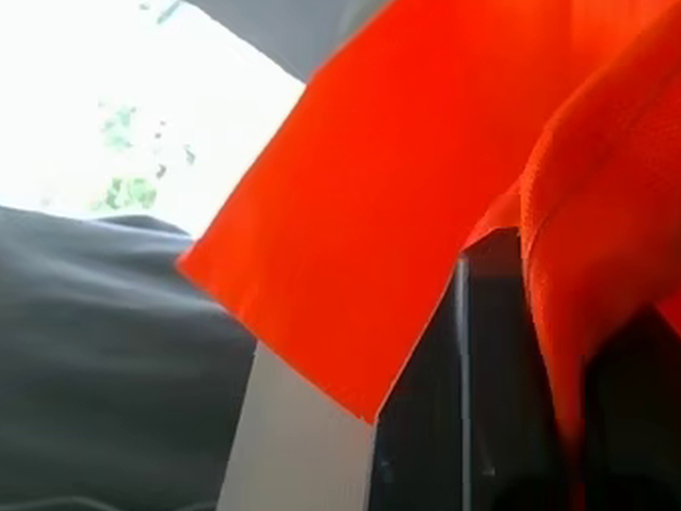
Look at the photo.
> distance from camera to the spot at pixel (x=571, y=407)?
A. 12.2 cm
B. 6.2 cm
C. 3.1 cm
B.
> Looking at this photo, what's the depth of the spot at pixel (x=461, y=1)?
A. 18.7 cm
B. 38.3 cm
A.
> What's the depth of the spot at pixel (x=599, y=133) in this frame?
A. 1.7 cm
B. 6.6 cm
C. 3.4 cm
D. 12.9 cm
B.
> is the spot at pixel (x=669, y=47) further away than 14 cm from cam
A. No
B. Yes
A.
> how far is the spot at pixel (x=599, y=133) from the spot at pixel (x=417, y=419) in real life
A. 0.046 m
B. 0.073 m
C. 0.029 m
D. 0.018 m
C.
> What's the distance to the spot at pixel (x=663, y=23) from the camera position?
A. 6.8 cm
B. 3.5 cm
A.
